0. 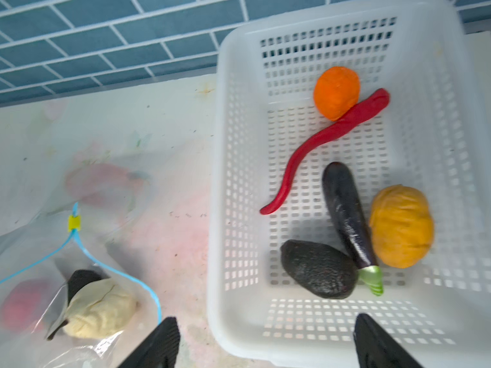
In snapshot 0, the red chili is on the right.
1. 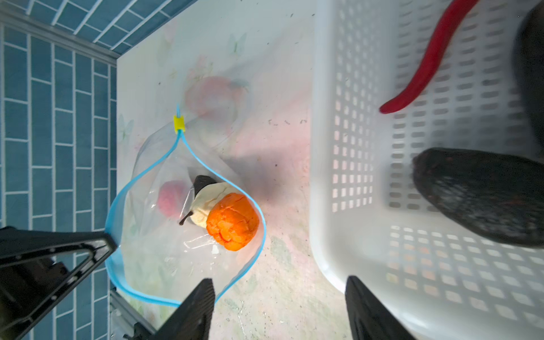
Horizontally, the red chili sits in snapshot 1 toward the right.
